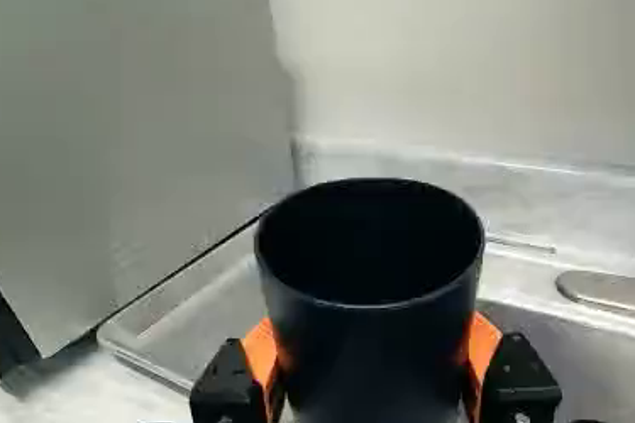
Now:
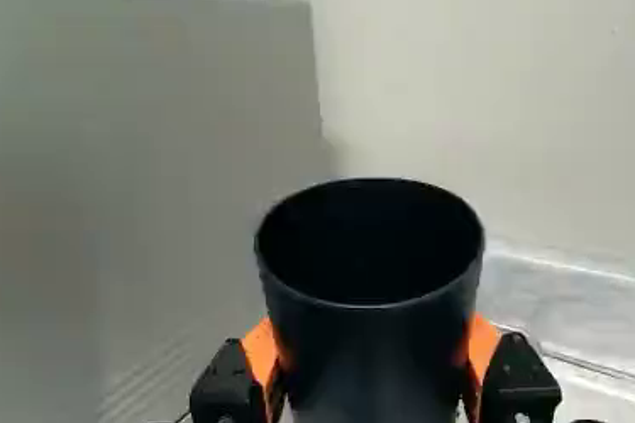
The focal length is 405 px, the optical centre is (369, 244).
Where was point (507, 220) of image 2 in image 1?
[434, 128]
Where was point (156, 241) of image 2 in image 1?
[142, 122]
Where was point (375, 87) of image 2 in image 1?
[321, 15]
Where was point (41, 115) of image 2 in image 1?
[53, 8]
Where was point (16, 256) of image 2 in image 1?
[40, 114]
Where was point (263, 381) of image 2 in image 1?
on the gripper
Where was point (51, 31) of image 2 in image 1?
out of view
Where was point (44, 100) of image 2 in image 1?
out of view
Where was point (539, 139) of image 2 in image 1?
[454, 54]
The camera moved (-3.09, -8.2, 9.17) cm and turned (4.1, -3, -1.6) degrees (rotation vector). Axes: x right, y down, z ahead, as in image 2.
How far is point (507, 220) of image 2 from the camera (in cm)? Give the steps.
Same point in image 1: (434, 128)
Lens distortion: small
Without the rotation = (434, 128) rotated by (-4.1, 3, 1.6) degrees = (457, 160)
Disparity in y = 160 − 220 = -60 px
Pixels from centre = 160 − 244 = -84 px
Depth = (focal length × move down − pixels from centre × move ahead) / disparity = (405 × (-8.2) − (-84) × 9.17) / (-60) = (-3321 − (-770.28)) / (-60) = -2550.72 / (-60) = 42.5 cm
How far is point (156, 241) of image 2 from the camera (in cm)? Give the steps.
Same point in image 1: (142, 122)
Lens distortion: small
Without the rotation = (142, 122) rotated by (-4.1, 3, 1.6) degrees = (176, 150)
Disparity in y = 150 − 241 = -91 px
Pixels from centre = 150 − 244 = -94 px
Depth = (focal length × move down − pixels from centre × move ahead) / disparity = (405 × (-8.2) − (-94) × 9.17) / (-91) = (-3321 − (-861.98)) / (-91) = -2459.02 / (-91) = 27.0 cm
